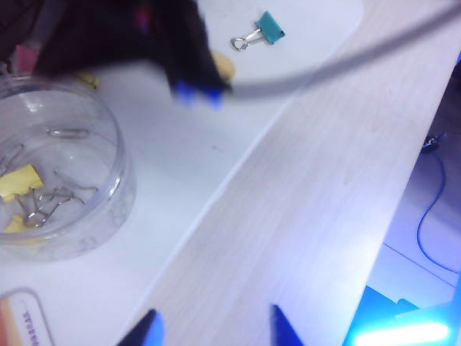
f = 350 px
Would the hand remain short of the yellow clip at x=24, y=179 following a 10 cm forward move along its axis?
yep
How big is the sideways gap from the hand to the yellow clip at x=24, y=179, and which way?
left by 14.6 cm
